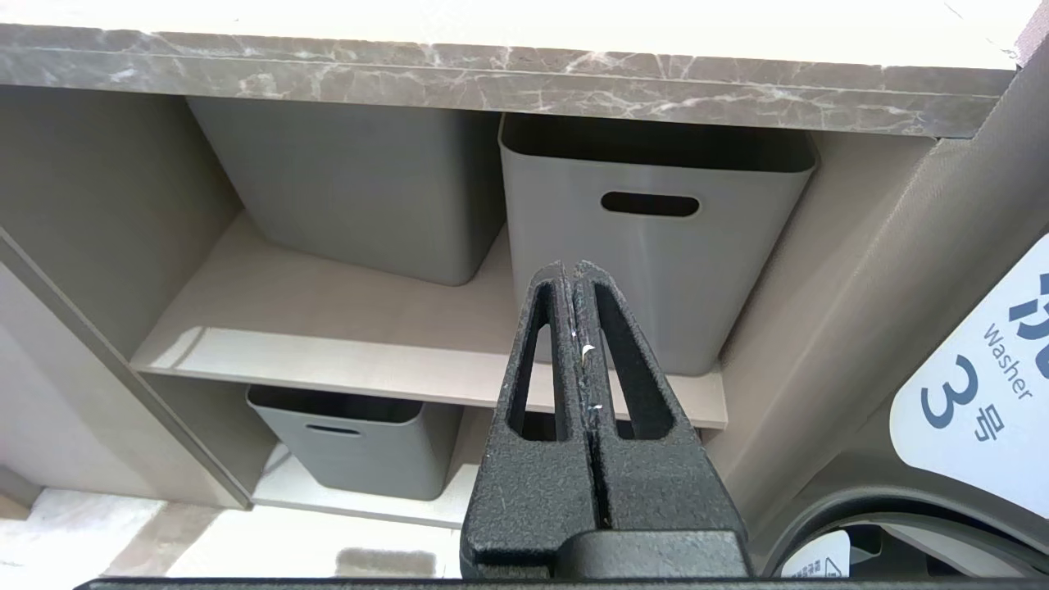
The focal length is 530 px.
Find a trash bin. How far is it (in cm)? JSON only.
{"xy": [657, 199], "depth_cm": 45.5}
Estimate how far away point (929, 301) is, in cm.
36.0
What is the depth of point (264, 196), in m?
0.704
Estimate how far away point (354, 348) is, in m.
0.675
